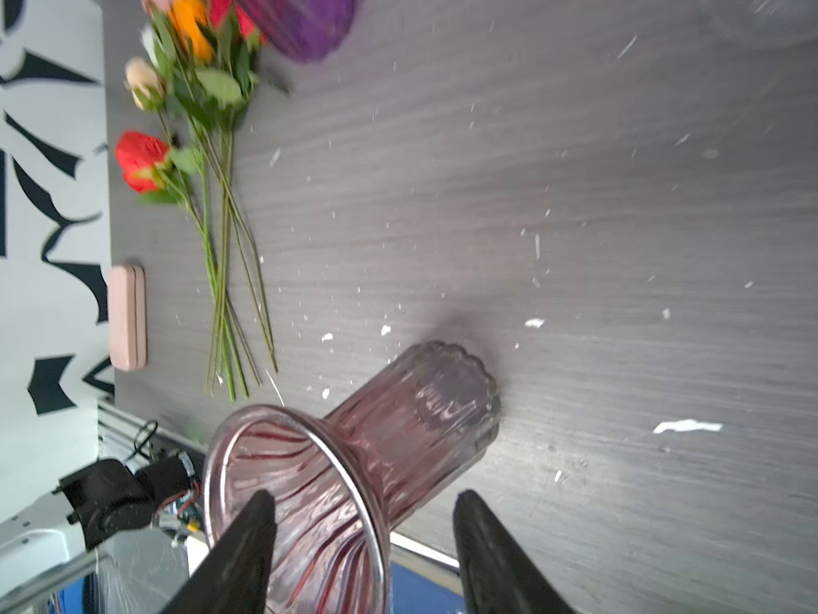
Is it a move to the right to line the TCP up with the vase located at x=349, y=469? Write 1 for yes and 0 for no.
0

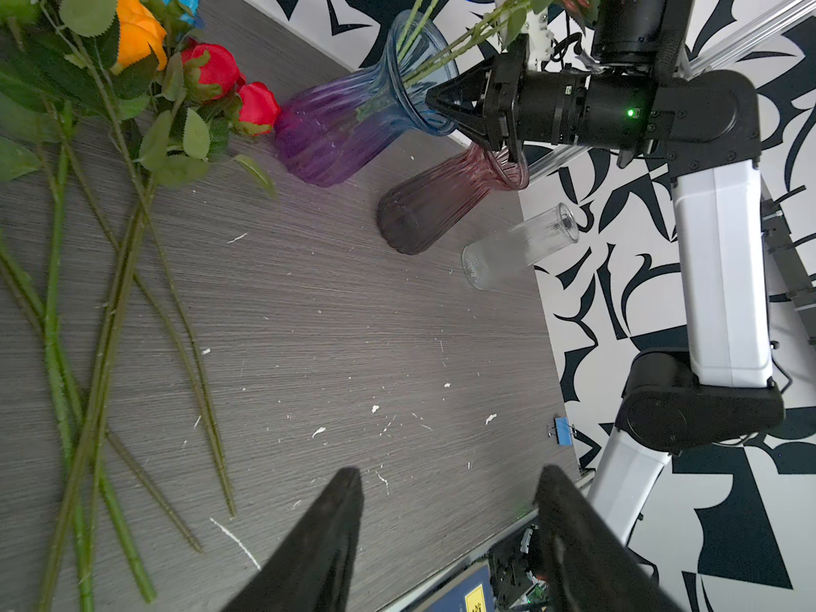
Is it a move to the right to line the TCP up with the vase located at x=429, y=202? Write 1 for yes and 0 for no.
0

